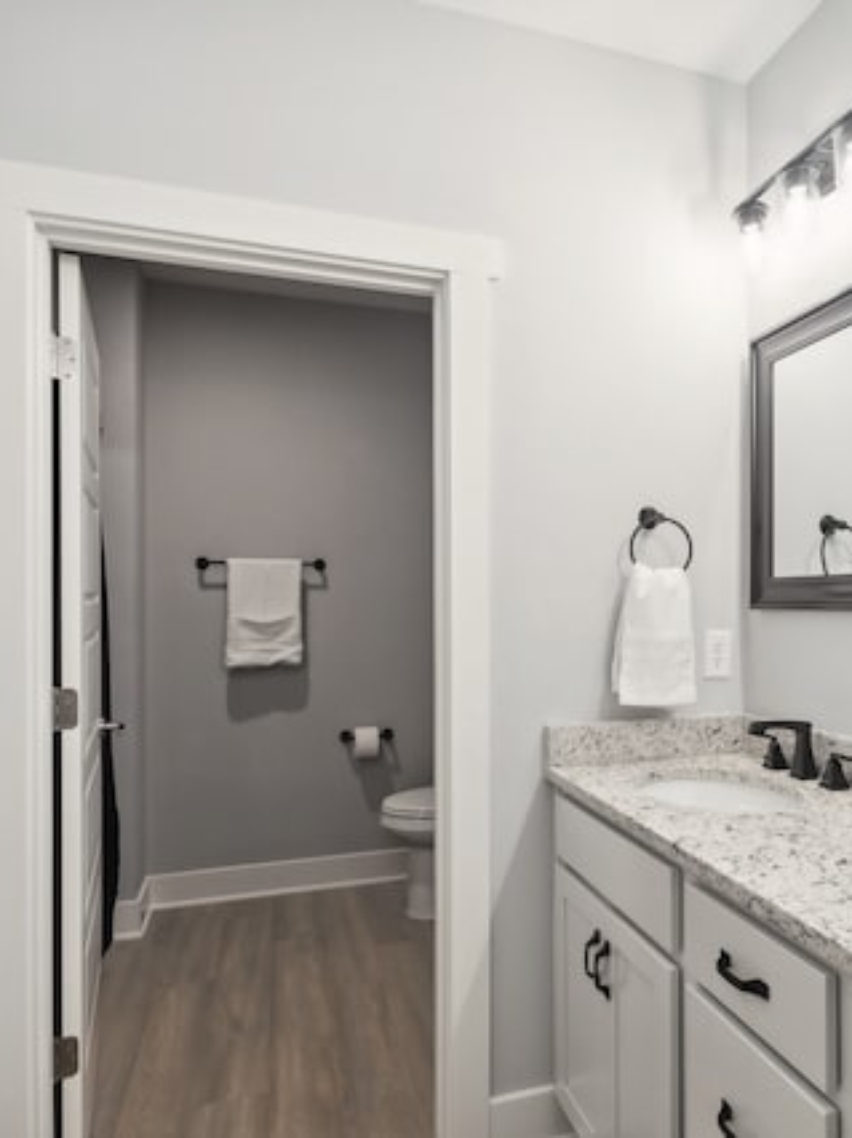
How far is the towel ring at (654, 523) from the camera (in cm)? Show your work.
Edges: (627, 543), (694, 543)
True span ≈ 16.4 cm
Span in pixels = 694 - 627 = 67 px
Focal length ≈ 790 px
Distance from the camera = focal length * true span / span in pixels = 790 * 16.4 / 67 = 193.4 cm
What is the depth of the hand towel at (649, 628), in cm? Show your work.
Edges: (655, 567), (654, 708)
True span ≈ 32.9 cm
Span in pixels = sqrt((655 - 654)^2 + (708 - 567)^2) = 141 px
Distance from the camera = focal length * true span / span in pixels = 790 * 32.9 / 141 = 184.3 cm
